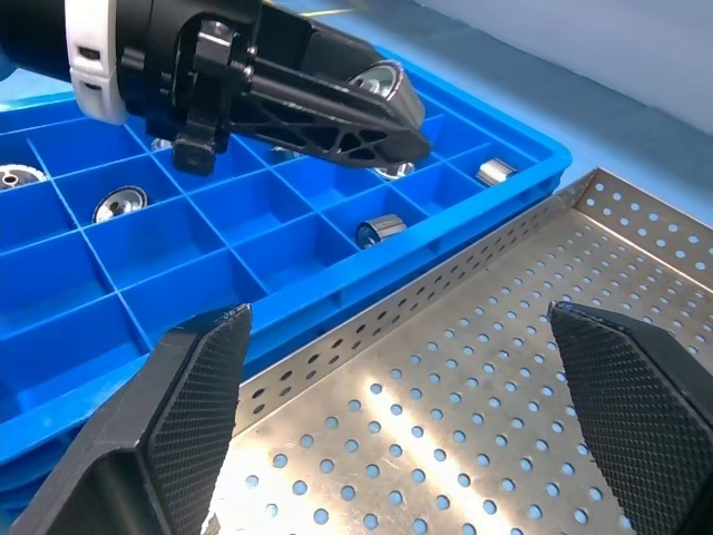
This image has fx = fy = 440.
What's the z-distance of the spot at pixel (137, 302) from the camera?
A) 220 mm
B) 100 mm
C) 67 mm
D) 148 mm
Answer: A
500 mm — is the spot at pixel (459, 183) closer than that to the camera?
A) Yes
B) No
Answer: A
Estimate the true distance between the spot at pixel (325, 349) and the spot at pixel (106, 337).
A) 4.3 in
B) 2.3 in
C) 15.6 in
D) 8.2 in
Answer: A
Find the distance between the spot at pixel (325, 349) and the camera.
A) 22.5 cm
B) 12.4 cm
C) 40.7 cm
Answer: A
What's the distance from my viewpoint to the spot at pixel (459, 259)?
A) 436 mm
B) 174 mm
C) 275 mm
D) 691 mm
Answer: C
